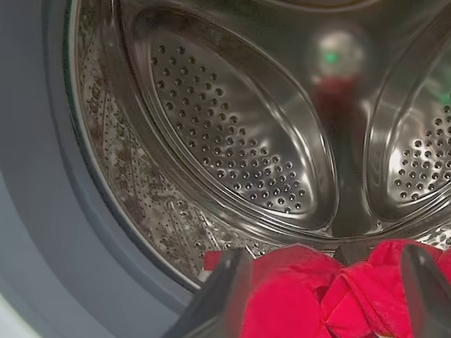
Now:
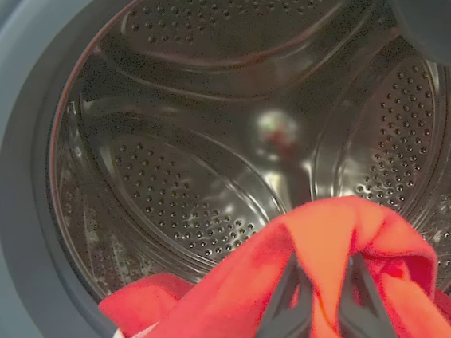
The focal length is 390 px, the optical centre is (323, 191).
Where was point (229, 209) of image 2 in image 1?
[268, 141]
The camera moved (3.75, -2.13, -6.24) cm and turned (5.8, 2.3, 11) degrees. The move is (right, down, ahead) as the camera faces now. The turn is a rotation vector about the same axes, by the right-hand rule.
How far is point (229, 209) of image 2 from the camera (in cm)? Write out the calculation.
Match in image 1: (268, 141)
Lens distortion: small
Without the rotation = (268, 141) rotated by (-5.8, -2.3, -11) degrees = (248, 193)
Disparity in x = 248 - 229 = 19 px
Pixels from centre = 248 - 323 = -75 px
Depth = (focal length × move right - pixels from centre × move ahead) / disparity = (390 × 3.75 - (-75) × (-6.24)) / 19 = (1462.5 - 468) / 19 = 994.5 / 19 = 52.3 cm
